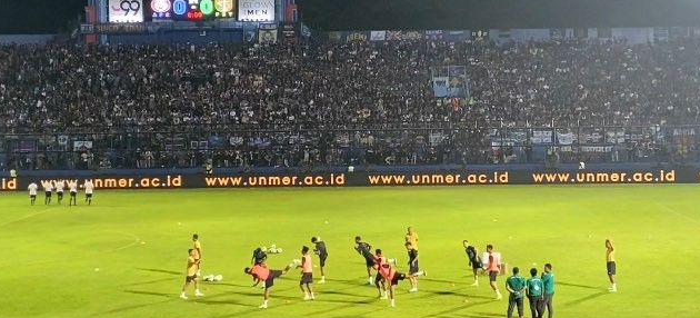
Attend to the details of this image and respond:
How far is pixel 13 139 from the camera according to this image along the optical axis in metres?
70.4

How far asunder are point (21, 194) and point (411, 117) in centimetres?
3266

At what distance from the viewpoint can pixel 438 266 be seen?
28.9m

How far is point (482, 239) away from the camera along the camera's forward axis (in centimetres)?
3487

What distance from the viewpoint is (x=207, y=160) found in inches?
2709

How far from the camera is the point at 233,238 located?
36.3m

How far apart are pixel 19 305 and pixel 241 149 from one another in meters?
47.2

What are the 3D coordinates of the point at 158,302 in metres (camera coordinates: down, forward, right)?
(4.01, 23.71, -5.33)

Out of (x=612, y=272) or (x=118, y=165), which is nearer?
(x=612, y=272)

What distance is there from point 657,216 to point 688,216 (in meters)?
1.50

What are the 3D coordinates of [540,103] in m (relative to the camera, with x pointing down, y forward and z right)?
(-5.10, 77.33, 17.67)

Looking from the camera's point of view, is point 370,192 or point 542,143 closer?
point 370,192

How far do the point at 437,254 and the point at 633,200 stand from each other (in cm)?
2292

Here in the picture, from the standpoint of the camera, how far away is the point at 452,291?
24.7 meters

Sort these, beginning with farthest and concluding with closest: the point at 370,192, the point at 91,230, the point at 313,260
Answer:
the point at 370,192, the point at 91,230, the point at 313,260

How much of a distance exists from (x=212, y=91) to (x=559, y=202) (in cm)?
4028

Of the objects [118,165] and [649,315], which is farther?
[118,165]

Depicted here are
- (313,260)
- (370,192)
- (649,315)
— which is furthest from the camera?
(370,192)

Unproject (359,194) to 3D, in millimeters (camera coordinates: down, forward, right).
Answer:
(2432, 58526, 662)

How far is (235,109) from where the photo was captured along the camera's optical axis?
7707cm

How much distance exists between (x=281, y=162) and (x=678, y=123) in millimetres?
33430

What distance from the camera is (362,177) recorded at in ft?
212

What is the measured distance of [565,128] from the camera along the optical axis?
229ft
